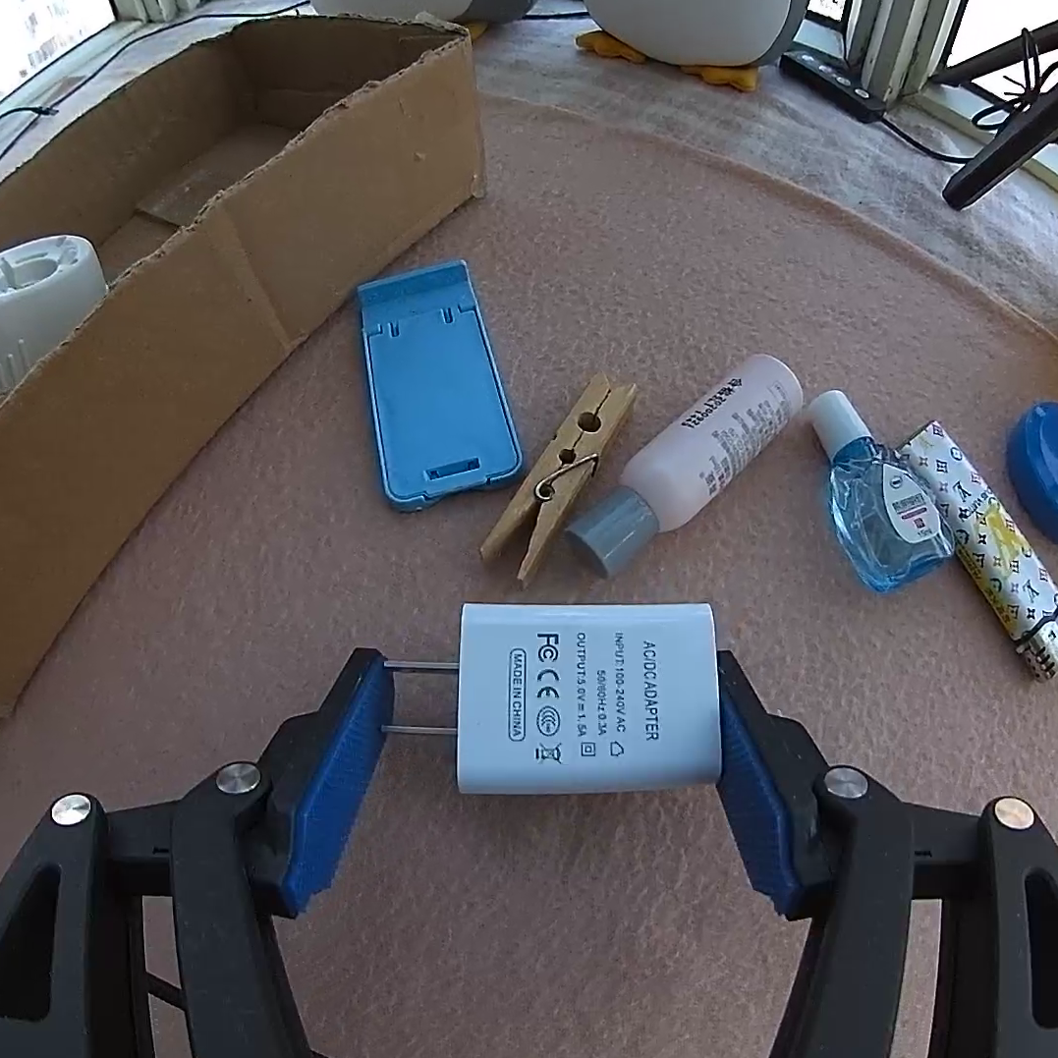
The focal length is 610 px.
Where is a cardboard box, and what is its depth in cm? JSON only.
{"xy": [272, 164], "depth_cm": 11.9}
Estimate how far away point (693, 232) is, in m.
0.195
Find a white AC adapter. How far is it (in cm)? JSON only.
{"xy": [573, 696], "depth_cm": 10.0}
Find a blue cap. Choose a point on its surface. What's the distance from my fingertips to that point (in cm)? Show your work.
Where the fingertips would meet: pixel (544, 671), depth: about 12.9 cm
Blue cap: pixel (616, 528), depth: about 13.2 cm
Forward = object depth - fingertip depth = 13.2 - 12.9 = 0.3 cm
Right of the fingertips: about 1.6 cm
Down from the fingertips: about -3.1 cm
Distance = sqrt(forward^2 + right^2 + down^2) = sqrt(0.3^2 + 1.6^2 + (-3.1)^2) = 3.5 cm
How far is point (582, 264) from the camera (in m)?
0.188
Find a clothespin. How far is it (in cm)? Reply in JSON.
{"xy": [567, 462], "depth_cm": 14.8}
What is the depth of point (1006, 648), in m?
0.128
